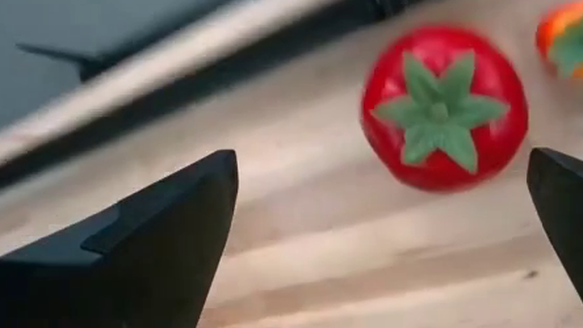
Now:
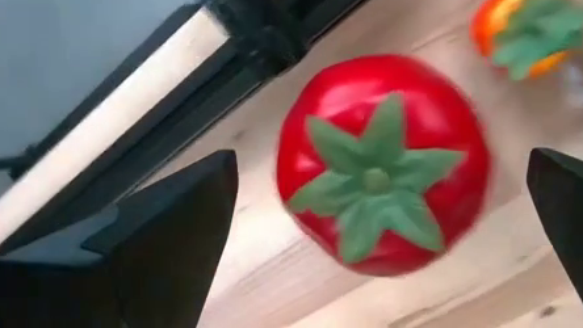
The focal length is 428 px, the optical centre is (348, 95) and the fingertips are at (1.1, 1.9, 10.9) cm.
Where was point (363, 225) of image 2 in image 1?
[422, 140]
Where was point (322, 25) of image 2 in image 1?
out of view
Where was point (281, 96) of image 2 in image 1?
[368, 45]
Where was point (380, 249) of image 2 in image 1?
[427, 164]
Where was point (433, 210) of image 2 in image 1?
[475, 144]
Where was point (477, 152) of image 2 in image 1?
[517, 114]
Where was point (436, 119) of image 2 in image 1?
[495, 80]
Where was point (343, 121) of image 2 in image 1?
[429, 63]
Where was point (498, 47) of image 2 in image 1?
[554, 48]
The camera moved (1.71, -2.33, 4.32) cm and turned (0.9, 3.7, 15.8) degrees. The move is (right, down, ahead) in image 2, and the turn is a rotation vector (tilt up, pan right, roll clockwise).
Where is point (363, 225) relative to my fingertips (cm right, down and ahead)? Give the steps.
Match in image 1: (422, 140)
Lens distortion: small
With the camera's turn undone = (422, 140) rotated by (-0.9, -3.7, -15.8) degrees = (404, 128)
Disparity in y = 128 - 225 = -97 px
Pixels from centre = 128 - 95 = 33 px
Depth = (focal length * move down - pixels from centre * move ahead) / disparity = (428 * (-2.33) - 33 * 4.32) / (-97) = (-997.24 - 142.56) / (-97) = -1139.8 / (-97) = 11.8 cm
Right of the camera = (x - centre x) * depth / focal length = (363 - 348) * 11.8 / 428 = 0.4 cm
Down from the camera = (y - centre y) * depth / focal length = (225 - 95) * 11.8 / 428 = 3.6 cm
From the fingertips = (right, down, depth) - fingertips = (0.4, 3.6, 11.8) - (1.1, 1.9, 10.9) = (-0.7, 1.7, 0.9) cm
If I closed now, would that point be between the fingertips? no
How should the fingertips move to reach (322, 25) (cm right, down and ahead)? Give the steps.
Match in image 1: out of view, so can't triangulate
Depth by eye ≈ 16.1 cm
Right of the camera = (x - centre x) * depth / focal length = (322 - 348) * 16.1 / 428 = -1.0 cm
Down from the camera = (y - centre y) * depth / focal length = (25 - 95) * 16.1 / 428 = -2.6 cm
From the fingertips = (right, down, depth) - fingertips = (-1.0, -2.6, 16.1) - (1.1, 1.9, 10.9) = (-2.1, -4.5, 5.2) cm
If I closed now, would that point be between the fingertips? no
